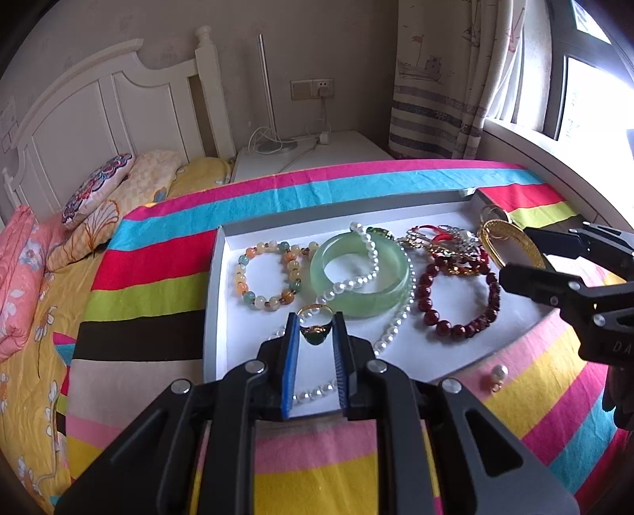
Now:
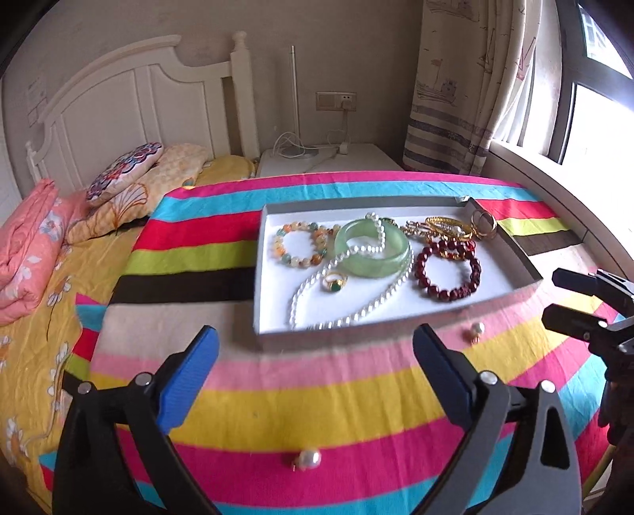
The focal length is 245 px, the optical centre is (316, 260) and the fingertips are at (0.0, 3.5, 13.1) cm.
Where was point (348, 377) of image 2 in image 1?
[335, 457]
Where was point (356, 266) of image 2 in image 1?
[342, 306]
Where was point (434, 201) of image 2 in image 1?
[433, 197]
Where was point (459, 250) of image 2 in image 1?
[471, 263]
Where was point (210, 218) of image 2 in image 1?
[168, 243]
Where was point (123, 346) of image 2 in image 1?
[89, 408]
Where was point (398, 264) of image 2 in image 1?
[396, 294]
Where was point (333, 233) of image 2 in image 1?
[309, 255]
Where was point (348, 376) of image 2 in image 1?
[335, 456]
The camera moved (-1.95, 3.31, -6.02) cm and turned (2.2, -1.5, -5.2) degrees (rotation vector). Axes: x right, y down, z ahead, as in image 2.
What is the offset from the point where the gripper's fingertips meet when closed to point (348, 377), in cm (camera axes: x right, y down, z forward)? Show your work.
In image 1: (335, 457)
Lens distortion: too large to triangulate
Estimated depth ≈ 16.2 cm
Right of the camera ≈ 2.3 cm
Down from the camera ≈ 8.4 cm
From the fingertips = (right, down, depth) - fingertips = (2.3, 8.4, 16.2) - (0.0, 3.5, 13.1) = (2.3, 4.9, 3.1) cm
Between the fingers? no
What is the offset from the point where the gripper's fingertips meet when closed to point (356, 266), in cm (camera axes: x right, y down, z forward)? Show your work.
In image 1: (342, 306)
Lens distortion: small
Without the rotation = (342, 306) rotated by (-2.2, 1.5, 5.2) degrees = (344, 318)
Disparity in y = 318 - 266 = 52 px
Pixels from centre = 318 - 260 = 58 px
Depth = (focal length × move down - pixels from centre × move ahead) / disparity = (245 × 3.31 - 58 × (-6.02)) / 52 = (810.95 - (-349.16)) / 52 = 1160.11 / 52 = 22.3 cm
Right of the camera = (x - centre x) × depth / focal length = (356 - 316) × 22.3 / 245 = 3.6 cm
Down from the camera = (y - centre y) × depth / focal length = (266 - 260) × 22.3 / 245 = 0.5 cm
From the fingertips = (right, down, depth) - fingertips = (3.6, 0.5, 22.3) - (0.0, 3.5, 13.1) = (3.6, -3.0, 9.2) cm
Between the fingers? no
